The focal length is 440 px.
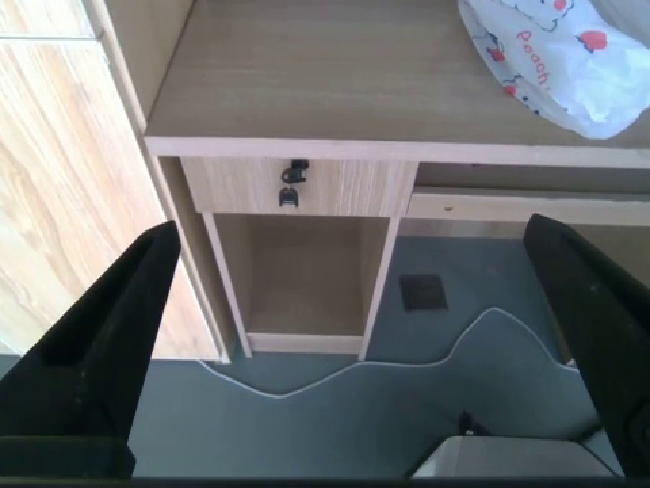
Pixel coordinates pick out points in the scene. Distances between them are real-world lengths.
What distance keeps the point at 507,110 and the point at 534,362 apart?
0.786m

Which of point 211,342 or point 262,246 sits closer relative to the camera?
point 211,342

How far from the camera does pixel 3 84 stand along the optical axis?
44.7 cm

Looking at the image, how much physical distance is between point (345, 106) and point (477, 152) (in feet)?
0.568

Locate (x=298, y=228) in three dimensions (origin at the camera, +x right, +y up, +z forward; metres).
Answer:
(-0.073, 0.042, 1.203)

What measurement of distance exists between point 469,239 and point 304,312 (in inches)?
24.07

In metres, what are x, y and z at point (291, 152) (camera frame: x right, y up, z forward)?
(-0.041, 0.111, 0.537)

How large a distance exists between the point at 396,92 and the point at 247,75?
202mm

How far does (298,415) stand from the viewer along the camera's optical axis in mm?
1027

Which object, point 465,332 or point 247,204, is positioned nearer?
point 247,204

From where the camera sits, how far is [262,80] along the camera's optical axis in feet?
1.940

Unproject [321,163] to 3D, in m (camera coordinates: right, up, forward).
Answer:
(-0.005, 0.101, 0.560)

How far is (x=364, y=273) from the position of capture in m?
1.018

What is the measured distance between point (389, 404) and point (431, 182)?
0.626 metres

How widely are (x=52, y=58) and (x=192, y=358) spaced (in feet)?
2.399

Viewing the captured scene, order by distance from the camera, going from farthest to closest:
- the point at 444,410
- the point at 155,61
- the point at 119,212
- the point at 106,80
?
the point at 444,410, the point at 119,212, the point at 155,61, the point at 106,80

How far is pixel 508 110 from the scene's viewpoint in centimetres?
58.2

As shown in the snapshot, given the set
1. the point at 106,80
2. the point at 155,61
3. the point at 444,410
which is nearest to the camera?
the point at 106,80

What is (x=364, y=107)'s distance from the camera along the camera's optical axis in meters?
0.570

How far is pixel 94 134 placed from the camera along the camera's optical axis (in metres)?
0.496

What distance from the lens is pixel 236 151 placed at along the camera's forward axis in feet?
1.750

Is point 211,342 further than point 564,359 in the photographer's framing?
No

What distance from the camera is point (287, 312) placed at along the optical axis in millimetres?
1043
